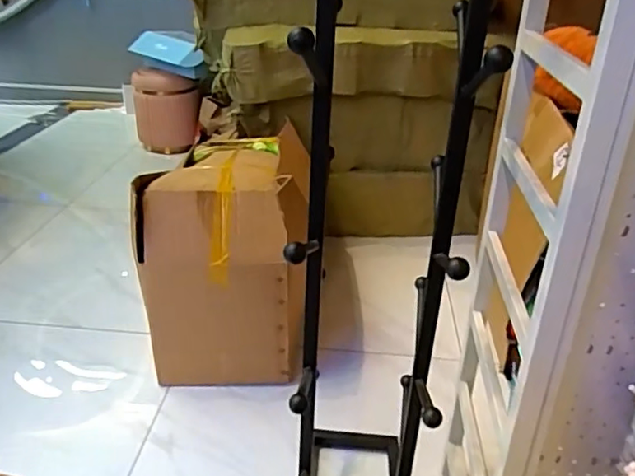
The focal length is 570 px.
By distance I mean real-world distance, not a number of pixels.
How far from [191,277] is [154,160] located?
122.1 cm

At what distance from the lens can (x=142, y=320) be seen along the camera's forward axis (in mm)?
1668

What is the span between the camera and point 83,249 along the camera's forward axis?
1.858 meters

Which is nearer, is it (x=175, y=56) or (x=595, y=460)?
(x=595, y=460)

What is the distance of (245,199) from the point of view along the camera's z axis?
4.154 feet

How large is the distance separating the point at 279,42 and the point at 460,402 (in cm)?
101.3

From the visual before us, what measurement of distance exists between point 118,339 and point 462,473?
0.950 m

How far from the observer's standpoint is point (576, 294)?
682mm

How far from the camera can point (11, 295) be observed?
1677 mm

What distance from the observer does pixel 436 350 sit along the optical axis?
1.533 metres

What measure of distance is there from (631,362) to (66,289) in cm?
152.8

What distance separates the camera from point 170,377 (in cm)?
143.5

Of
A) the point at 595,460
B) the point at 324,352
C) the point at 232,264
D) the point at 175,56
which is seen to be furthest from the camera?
the point at 175,56

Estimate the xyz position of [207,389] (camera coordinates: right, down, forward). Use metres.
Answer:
(-0.273, 0.369, 1.444)

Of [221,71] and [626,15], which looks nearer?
[626,15]

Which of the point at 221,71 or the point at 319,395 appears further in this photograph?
the point at 221,71

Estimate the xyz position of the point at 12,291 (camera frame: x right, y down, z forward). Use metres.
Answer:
(-0.893, 0.155, 1.684)

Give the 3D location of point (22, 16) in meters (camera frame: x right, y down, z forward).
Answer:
(-1.313, -0.984, 2.457)

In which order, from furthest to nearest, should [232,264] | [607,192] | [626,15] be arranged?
[232,264] → [607,192] → [626,15]

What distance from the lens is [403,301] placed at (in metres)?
1.781

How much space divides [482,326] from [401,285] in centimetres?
82.0

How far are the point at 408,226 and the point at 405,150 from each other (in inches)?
11.86

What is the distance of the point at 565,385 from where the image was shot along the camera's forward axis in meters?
0.772
